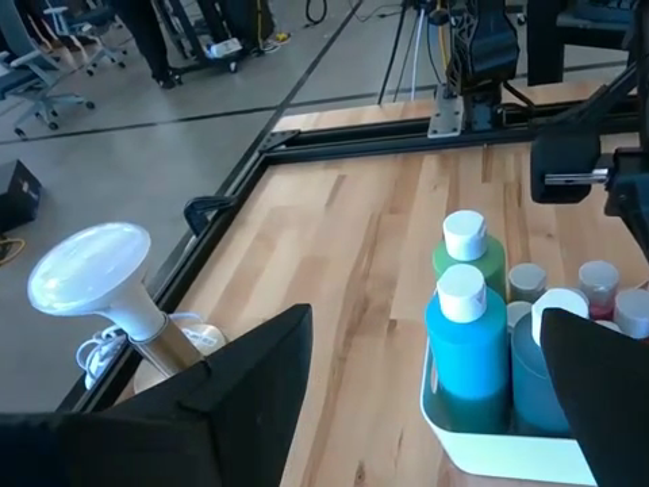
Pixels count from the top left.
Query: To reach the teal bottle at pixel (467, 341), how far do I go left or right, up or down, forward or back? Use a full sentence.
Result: That's 1.4 inches to the right, 3.2 inches down and 4.7 inches forward.
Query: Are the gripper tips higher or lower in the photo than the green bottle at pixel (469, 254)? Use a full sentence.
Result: The gripper tips are lower in the photo.
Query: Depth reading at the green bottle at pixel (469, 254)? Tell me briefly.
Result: The depth is 11.2 inches.
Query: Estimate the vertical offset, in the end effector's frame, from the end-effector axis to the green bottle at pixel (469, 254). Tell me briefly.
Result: You'd move 1.8 inches down.
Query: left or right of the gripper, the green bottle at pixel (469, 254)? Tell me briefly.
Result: Easy: right.
